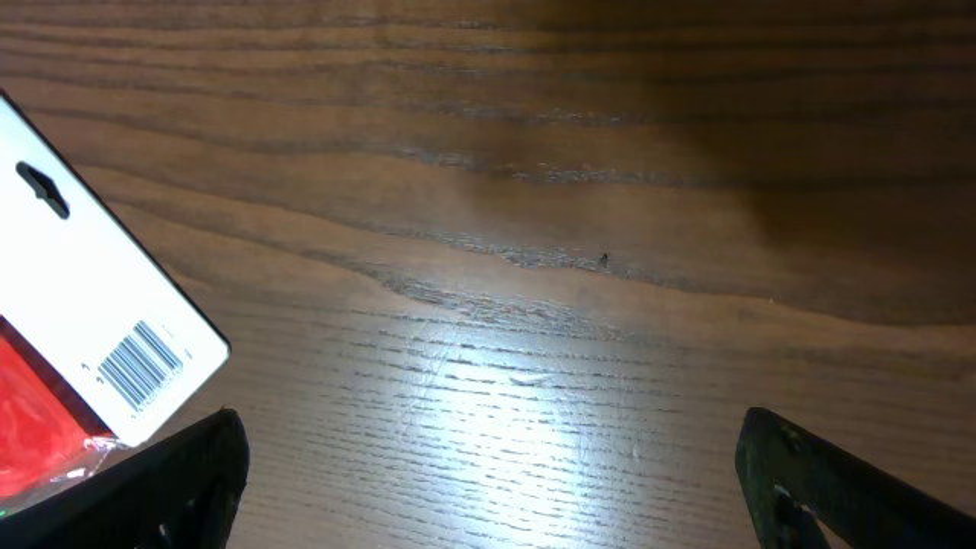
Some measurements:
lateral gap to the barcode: left 13.5 cm
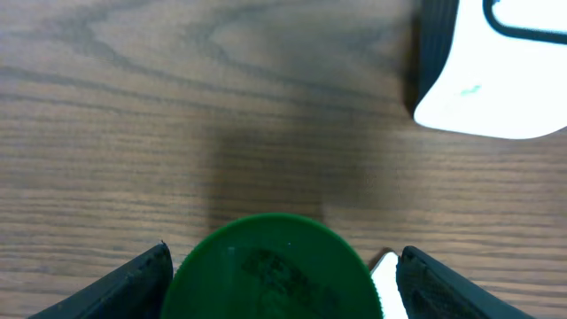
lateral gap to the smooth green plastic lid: left 0.2 cm
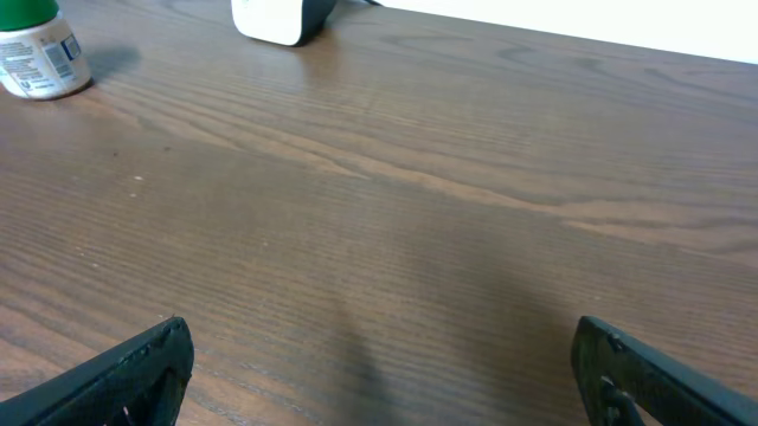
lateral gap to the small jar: left 29.1 cm
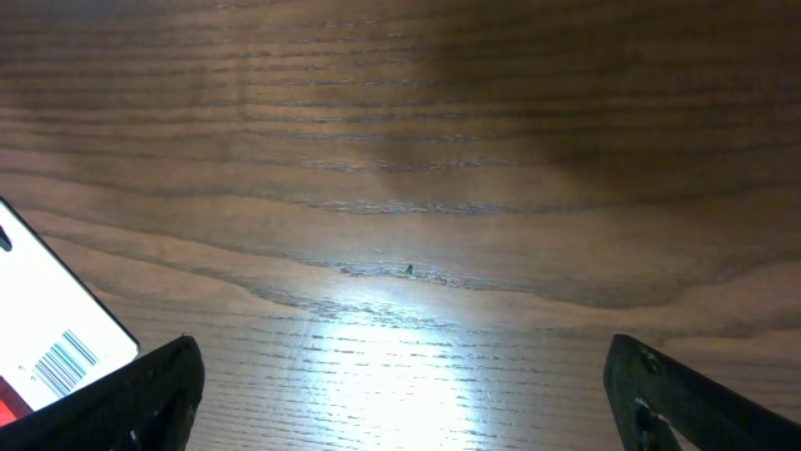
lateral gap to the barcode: left 16.8 cm
